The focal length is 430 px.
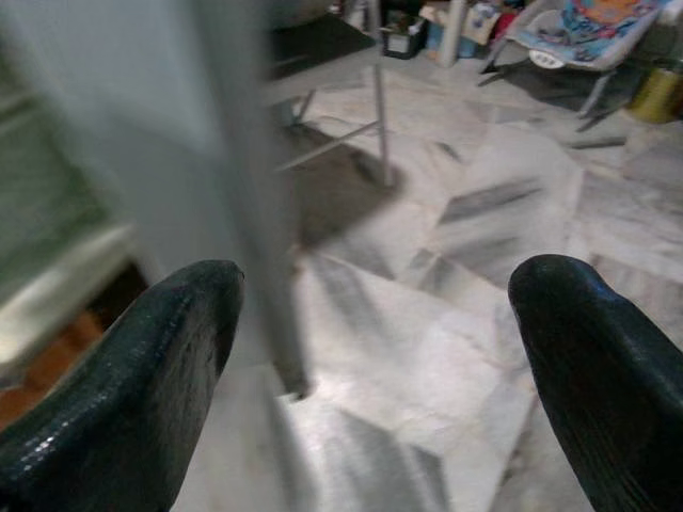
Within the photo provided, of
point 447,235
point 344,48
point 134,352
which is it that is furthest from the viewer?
point 447,235

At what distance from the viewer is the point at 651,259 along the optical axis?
42.00 inches

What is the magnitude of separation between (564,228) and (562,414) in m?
1.18

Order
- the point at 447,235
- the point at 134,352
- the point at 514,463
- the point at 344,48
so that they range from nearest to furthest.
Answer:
the point at 134,352 → the point at 514,463 → the point at 344,48 → the point at 447,235

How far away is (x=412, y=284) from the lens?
39.36 inches

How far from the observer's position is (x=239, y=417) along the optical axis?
0.81m

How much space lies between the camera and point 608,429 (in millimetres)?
70

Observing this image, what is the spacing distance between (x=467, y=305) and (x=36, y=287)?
32.02 inches

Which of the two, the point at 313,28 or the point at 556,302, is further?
the point at 313,28

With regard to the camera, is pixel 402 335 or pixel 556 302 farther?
pixel 402 335

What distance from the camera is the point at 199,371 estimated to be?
3.10 inches

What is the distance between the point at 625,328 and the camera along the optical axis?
68 millimetres

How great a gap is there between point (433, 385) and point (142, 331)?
2.783ft

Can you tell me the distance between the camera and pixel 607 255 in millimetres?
1074

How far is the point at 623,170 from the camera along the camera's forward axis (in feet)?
4.26

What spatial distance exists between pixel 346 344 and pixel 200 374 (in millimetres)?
839

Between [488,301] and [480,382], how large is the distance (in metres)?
0.20

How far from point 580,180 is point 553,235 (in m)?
0.27

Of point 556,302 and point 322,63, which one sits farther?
point 322,63

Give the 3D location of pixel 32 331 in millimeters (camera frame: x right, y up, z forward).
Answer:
(-430, -111, 600)

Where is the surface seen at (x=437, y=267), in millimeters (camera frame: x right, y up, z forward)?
(229, -38, 1035)

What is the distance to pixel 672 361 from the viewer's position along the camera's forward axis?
2.47 inches

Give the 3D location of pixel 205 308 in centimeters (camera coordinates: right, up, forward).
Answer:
(-2.5, -1.1, 7.9)
